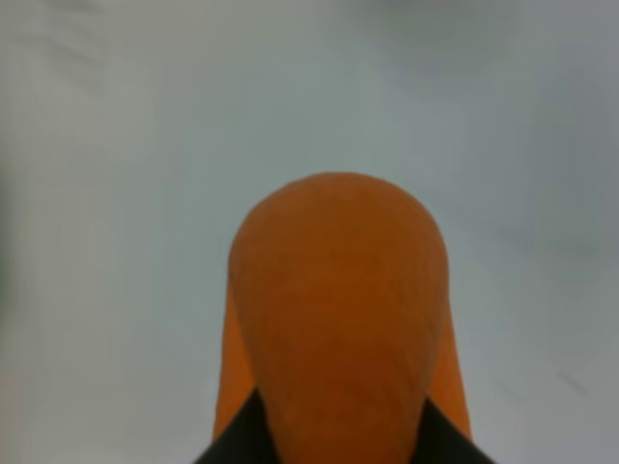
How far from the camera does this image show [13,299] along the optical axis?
1.226ft

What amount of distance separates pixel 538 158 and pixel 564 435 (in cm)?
13.4

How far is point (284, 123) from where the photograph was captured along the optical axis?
31.8 cm

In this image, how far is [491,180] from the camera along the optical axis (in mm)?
291

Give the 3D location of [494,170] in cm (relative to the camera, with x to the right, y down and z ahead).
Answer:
(9.0, -3.0, 29.0)

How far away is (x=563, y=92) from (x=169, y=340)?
24.8 centimetres

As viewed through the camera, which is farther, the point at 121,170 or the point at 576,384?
the point at 121,170

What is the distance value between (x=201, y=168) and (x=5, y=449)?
8.83 inches

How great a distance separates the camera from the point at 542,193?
0.285 metres

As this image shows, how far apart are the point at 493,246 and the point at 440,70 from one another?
9.2cm

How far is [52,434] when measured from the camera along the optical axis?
0.369m

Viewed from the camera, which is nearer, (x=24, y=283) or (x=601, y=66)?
(x=601, y=66)

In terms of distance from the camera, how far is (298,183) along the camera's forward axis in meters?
0.314

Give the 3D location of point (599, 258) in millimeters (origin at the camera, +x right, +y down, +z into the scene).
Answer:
(135, 12, 279)

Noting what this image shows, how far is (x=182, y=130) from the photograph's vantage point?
13.21 inches

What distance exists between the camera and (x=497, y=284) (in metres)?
0.292
